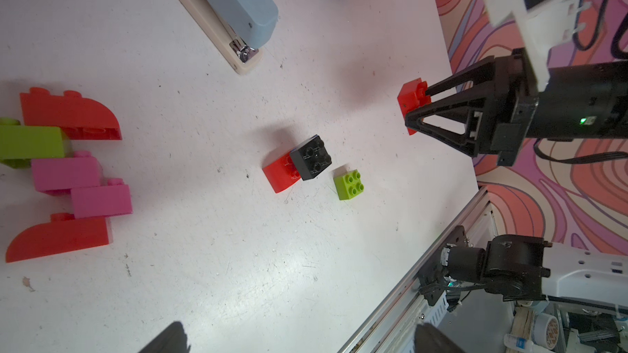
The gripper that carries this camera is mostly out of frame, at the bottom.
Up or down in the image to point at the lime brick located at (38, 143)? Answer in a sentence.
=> Shift up.
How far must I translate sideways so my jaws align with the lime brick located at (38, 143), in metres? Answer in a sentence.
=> That's 0.16 metres to the left.
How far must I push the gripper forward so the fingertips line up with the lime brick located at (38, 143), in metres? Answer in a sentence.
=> It's 0.08 metres.
